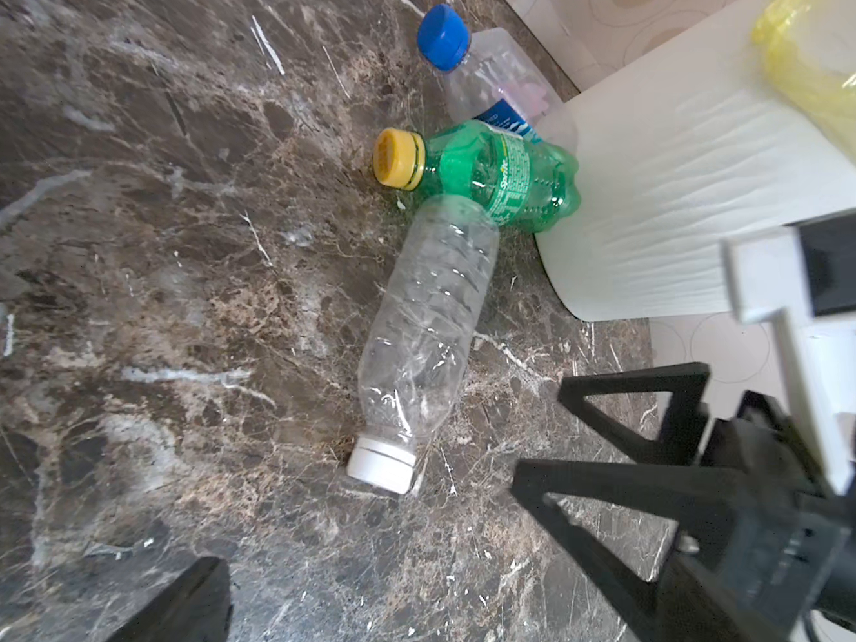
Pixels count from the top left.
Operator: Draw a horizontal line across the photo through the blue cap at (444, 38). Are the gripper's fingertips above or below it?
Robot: Below.
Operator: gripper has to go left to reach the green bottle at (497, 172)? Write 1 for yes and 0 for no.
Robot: 0
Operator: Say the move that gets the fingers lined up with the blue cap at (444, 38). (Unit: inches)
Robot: Right: 0.2 in / up: 4.8 in.
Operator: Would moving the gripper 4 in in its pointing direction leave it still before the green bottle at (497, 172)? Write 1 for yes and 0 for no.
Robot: 1
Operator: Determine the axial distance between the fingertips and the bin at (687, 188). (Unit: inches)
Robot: 10.7 in.
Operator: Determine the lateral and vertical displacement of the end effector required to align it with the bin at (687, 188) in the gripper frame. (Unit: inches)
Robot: Right: 7.4 in / up: 1.3 in.
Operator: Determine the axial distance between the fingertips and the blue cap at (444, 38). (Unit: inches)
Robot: 10.4 in.
